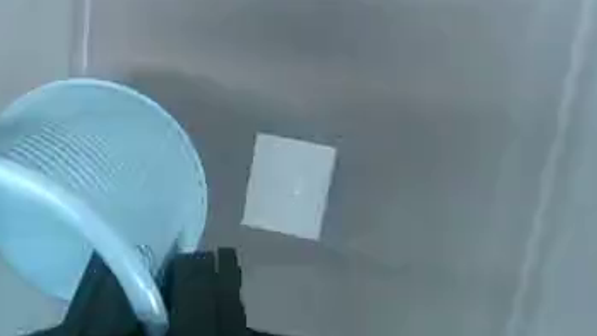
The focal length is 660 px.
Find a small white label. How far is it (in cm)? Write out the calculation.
Position in the image: (291, 170)
Edge pixels: (279, 232), (297, 139)
Apparent size = sqrt((297 - 279)**2 + (232 - 139)**2) = 95 px
Physical size ~ 4.5 cm
Distance = focal length * physical size / apparent size = 660 * 4.5 / 95 = 31.3 cm
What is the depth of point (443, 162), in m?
0.286
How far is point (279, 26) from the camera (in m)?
0.286
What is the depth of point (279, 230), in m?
0.306
